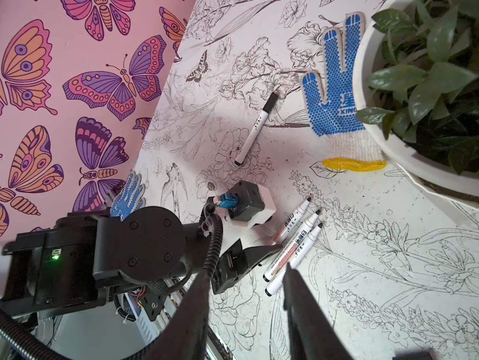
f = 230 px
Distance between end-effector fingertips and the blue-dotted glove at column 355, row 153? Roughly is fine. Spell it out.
ten inches
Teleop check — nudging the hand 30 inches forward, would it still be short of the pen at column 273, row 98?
no
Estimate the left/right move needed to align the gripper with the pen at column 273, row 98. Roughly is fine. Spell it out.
right two inches
